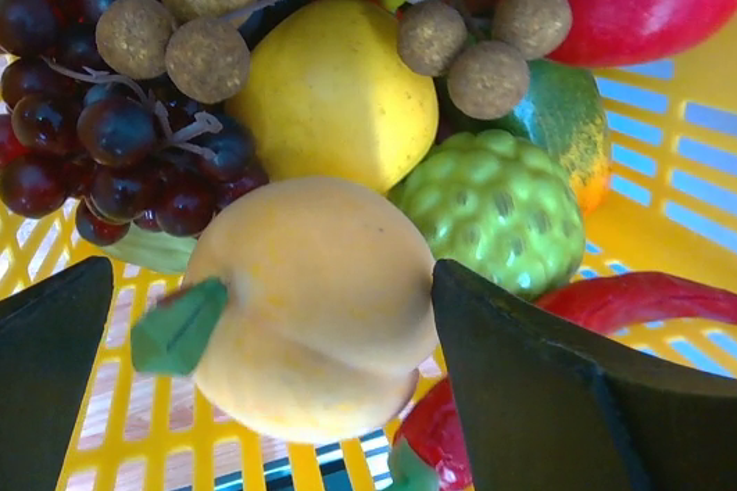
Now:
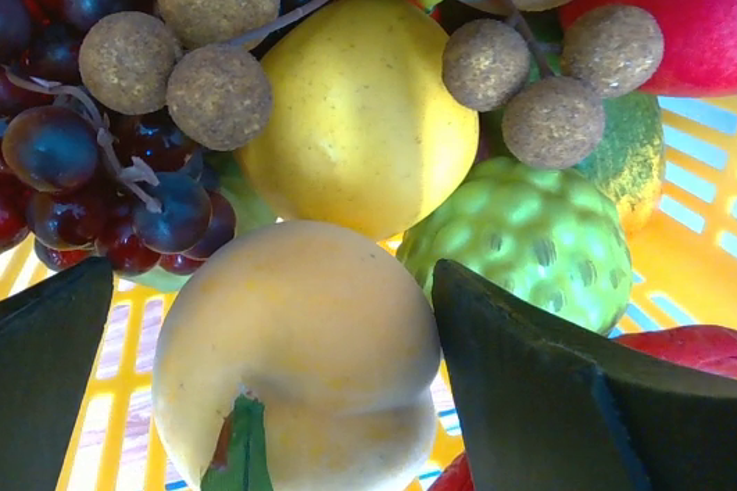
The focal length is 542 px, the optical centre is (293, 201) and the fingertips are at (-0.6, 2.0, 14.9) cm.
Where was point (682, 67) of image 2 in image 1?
[591, 37]
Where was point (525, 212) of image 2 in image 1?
[485, 172]
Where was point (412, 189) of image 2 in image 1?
[382, 153]
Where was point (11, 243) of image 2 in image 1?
[49, 210]
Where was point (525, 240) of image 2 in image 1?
[486, 196]
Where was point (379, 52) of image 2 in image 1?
[346, 39]
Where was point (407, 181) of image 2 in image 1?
[377, 146]
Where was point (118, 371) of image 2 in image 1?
[124, 342]
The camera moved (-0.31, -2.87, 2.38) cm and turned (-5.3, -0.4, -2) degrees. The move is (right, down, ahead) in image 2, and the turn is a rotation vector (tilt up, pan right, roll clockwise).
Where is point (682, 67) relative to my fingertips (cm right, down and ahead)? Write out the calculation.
Same point in image 1: (591, 37)
Lens distortion: small
Without the rotation = (591, 37) rotated by (5.3, 0.4, 2) degrees = (612, -9)
Shift in y = -9 − 67 = -76 px
Pixels from centre = -9 − 201 = -210 px
Depth = (focal length × move down − pixels from centre × move ahead) ÷ shift = (542 × (-2.87) − (-210) × 2.38) ÷ (-76) = (-1555.54 − (-499.8)) ÷ (-76) = -1055.74 ÷ (-76) = 13.9 cm
Right of the camera = (x − centre x) × depth ÷ focal length = (682 − 293) × 13.9 ÷ 542 = 10.0 cm
Down from the camera = (y − centre y) × depth ÷ focal length = (67 − 201) × 13.9 ÷ 542 = -3.4 cm
Offset = (right, down, depth) − fingertips = (10.0, -3.4, 13.9) − (-0.6, 2.0, 14.9) = (10.6, -5.4, -1.0) cm
Between the fingers? no
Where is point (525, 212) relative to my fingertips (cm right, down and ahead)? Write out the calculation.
Same point in image 1: (485, 172)
Lens distortion: small
Without the rotation = (485, 172) rotated by (5.3, 0.4, 2) degrees = (493, 128)
Shift in y = 128 − 212 = -84 px
Pixels from centre = 128 − 201 = -73 px
Depth = (focal length × move down − pixels from centre × move ahead) ÷ shift = (542 × (-2.87) − (-73) × 2.38) ÷ (-84) = (-1555.54 − (-173.74)) ÷ (-84) = -1381.8 ÷ (-84) = 16.4 cm
Right of the camera = (x − centre x) × depth ÷ focal length = (525 − 293) × 16.4 ÷ 542 = 7.0 cm
Down from the camera = (y − centre y) × depth ÷ focal length = (212 − 201) × 16.4 ÷ 542 = 0.3 cm
Offset = (right, down, depth) − fingertips = (7.0, 0.3, 16.4) − (-0.6, 2.0, 14.9) = (7.6, -1.7, 1.5) cm
Between the fingers? no
